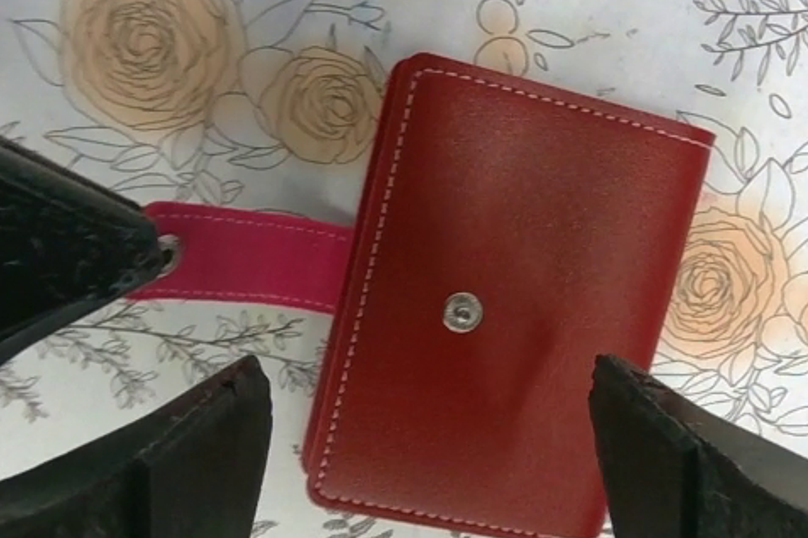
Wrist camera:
Q: Quick one: fingertip distance to the metal snap at pixel x=464, y=305?
A: Roughly 21 millimetres
Q: quick check: the red cover at pixel x=534, y=183 left or right of the tool tip
A: Right
